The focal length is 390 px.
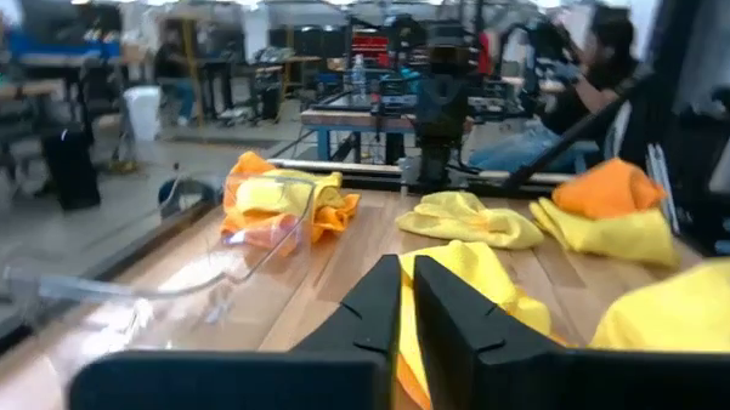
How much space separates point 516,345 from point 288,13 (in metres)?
5.362

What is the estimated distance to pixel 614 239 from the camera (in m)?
0.501

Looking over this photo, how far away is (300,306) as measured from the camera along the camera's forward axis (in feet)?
1.346

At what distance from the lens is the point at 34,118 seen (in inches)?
136.74

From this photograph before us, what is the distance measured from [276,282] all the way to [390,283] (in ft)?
1.289

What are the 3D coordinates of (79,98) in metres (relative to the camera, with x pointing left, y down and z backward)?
(2.793, -1.040, -3.887)

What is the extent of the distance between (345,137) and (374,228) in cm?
160.5

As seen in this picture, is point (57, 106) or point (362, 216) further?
point (57, 106)

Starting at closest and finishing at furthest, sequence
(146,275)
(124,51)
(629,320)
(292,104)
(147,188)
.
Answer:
(629,320) < (146,275) < (147,188) < (124,51) < (292,104)

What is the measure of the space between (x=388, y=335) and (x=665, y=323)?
1.142 feet

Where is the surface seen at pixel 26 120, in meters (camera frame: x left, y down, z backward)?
(2.930, -0.729, -3.444)

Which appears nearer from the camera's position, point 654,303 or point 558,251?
point 654,303

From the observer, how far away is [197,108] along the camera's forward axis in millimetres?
5179

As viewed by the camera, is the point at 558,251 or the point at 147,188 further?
the point at 147,188

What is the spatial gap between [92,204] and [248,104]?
2596 mm

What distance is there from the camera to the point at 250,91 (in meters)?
5.162

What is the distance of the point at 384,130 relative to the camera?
1.836 m

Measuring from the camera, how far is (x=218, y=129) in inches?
218.85

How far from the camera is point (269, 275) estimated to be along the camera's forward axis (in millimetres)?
467

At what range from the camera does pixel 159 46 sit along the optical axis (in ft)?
15.655

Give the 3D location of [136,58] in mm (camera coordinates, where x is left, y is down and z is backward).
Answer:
(2461, -1577, -4274)

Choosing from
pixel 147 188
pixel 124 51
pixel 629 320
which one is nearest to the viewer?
pixel 629 320

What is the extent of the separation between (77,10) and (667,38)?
4.705 m
